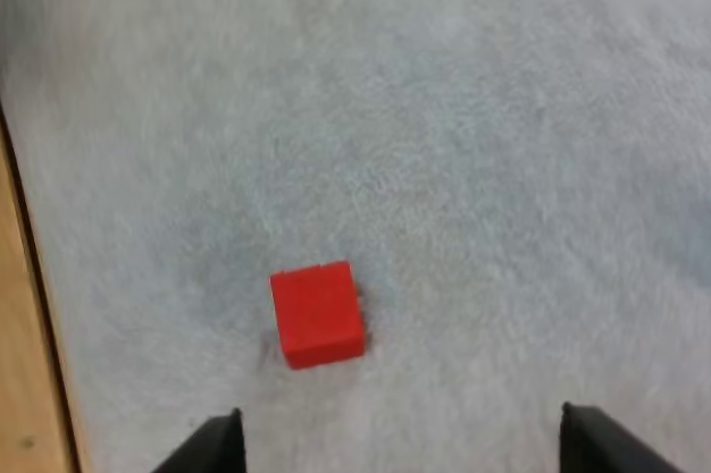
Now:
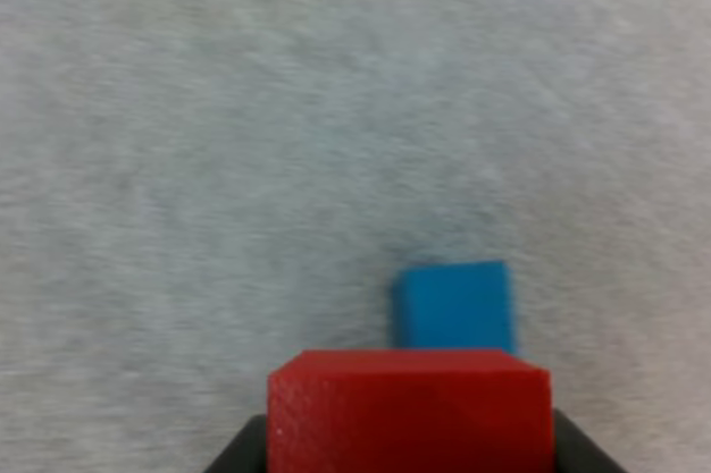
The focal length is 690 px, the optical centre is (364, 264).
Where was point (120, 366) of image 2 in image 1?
[514, 230]
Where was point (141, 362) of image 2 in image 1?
[529, 231]
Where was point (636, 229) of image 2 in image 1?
out of view
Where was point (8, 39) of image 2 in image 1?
[483, 17]
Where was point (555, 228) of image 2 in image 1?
out of view
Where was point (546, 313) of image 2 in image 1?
out of view
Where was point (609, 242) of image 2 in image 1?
out of view
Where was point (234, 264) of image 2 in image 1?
[606, 186]
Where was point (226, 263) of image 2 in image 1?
[601, 184]
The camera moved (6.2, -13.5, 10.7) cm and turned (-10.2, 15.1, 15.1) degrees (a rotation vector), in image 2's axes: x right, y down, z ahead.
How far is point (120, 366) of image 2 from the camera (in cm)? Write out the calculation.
Same point in image 1: (514, 230)
Lens distortion: small
Without the rotation = (514, 230) rotated by (10.2, -15.1, -15.1) degrees = (303, 92)
Disparity in y = 92 - 366 = -274 px
Pixels from centre = 92 - 264 = -172 px
Depth = (focal length * move down - pixels from centre * move ahead) / disparity = (690 * (-13.5) - (-172) * 10.7) / (-274) = (-9315 - (-1840.4)) / (-274) = -7474.6 / (-274) = 27.3 cm
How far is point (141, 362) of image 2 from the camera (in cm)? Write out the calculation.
Same point in image 1: (529, 231)
Lens distortion: small
Without the rotation = (529, 231) rotated by (10.2, -15.1, -15.1) degrees = (317, 90)
Disparity in y = 90 - 362 = -272 px
Pixels from centre = 90 - 264 = -174 px
Depth = (focal length * move down - pixels from centre * move ahead) / disparity = (690 * (-13.5) - (-174) * 10.7) / (-272) = (-9315 - (-1861.8)) / (-272) = -7453.2 / (-272) = 27.4 cm
